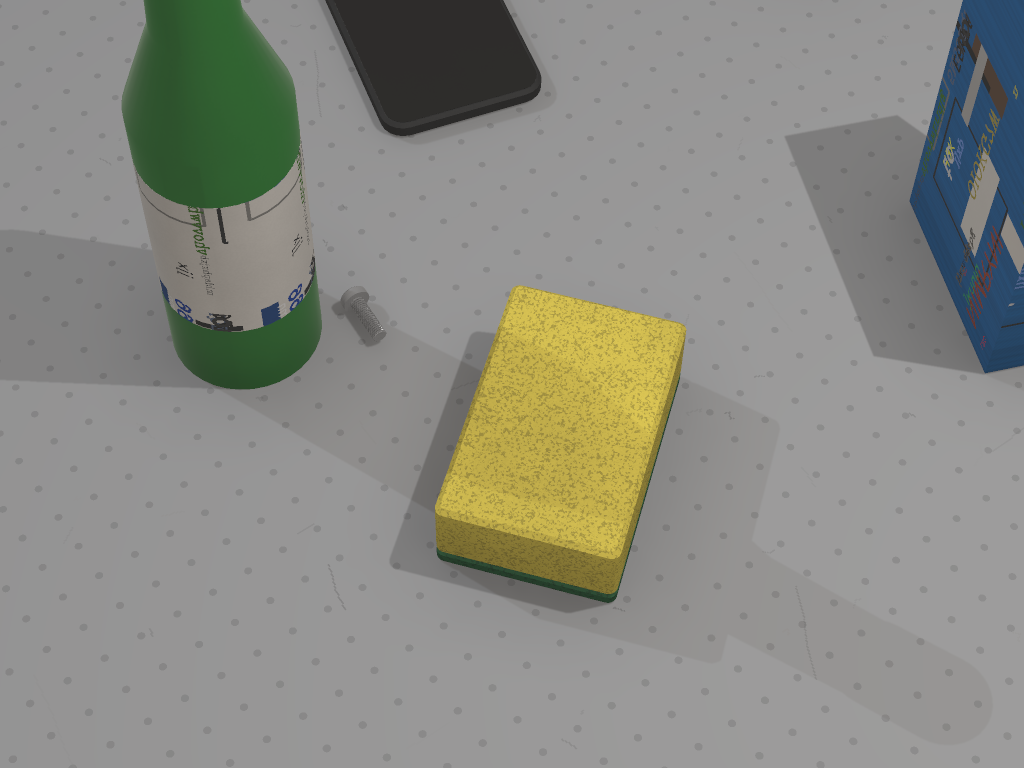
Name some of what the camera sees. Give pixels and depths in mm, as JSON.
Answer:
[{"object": "sponge", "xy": [560, 443], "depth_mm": 775}]

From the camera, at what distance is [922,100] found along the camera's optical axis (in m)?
0.915

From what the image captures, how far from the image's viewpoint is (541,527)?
0.755 m

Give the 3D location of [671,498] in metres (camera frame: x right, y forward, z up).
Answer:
(0.061, 0.805, -0.044)

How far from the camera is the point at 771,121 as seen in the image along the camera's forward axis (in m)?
0.908

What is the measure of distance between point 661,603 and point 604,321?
0.109m

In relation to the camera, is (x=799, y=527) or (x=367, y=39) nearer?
(x=799, y=527)

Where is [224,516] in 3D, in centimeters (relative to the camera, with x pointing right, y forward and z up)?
(-10.9, 79.9, -5.0)

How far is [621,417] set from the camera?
781 mm

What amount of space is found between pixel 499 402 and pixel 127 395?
0.500ft

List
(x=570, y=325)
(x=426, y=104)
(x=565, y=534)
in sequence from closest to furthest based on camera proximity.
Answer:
1. (x=565, y=534)
2. (x=570, y=325)
3. (x=426, y=104)

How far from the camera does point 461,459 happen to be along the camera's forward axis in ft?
2.528

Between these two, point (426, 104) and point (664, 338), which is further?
point (426, 104)

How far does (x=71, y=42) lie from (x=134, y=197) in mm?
94

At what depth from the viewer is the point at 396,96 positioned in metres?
0.903

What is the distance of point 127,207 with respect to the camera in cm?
87.9

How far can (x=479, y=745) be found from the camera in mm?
748

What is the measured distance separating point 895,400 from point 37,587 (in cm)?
33.7
